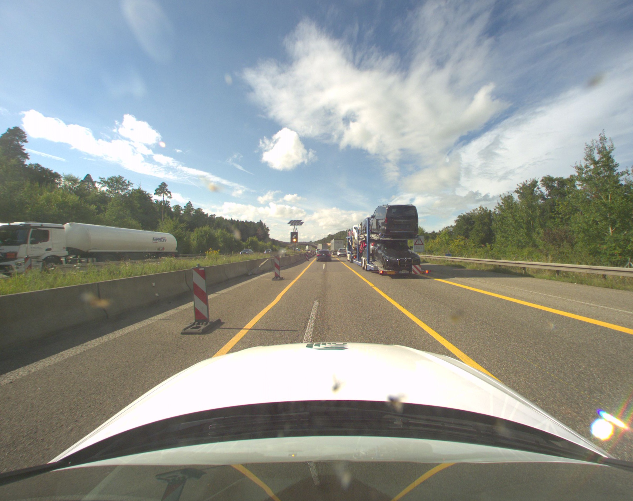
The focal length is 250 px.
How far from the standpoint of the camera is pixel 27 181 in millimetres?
41086

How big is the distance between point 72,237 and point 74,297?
15552 millimetres

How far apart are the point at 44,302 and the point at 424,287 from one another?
34.1 ft

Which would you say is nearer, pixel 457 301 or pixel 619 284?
pixel 457 301

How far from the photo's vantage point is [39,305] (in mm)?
4778

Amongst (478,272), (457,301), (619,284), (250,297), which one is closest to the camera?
(457,301)

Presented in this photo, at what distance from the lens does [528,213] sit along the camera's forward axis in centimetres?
2816

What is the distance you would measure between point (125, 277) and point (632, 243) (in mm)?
29522

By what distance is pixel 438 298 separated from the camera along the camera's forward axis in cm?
744

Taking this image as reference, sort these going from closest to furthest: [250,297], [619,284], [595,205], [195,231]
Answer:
[250,297]
[619,284]
[595,205]
[195,231]

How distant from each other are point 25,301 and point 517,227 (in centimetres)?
3860

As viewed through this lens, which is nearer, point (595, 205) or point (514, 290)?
point (514, 290)

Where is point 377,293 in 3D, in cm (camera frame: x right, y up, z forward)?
(204, -141, 836)

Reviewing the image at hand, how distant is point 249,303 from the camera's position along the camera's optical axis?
7211 mm

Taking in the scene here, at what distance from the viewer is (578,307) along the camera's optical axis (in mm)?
6055

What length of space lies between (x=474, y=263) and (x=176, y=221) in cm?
4674

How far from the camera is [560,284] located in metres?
9.65

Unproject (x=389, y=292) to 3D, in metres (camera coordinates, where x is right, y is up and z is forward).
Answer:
(2.54, -1.42, 8.66)

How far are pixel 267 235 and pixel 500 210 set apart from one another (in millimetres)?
32612

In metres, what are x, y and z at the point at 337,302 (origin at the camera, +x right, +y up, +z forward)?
(0.60, -1.45, 7.20)

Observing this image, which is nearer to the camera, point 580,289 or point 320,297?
point 320,297

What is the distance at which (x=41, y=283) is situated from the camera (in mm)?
5107

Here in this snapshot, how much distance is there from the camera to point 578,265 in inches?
408
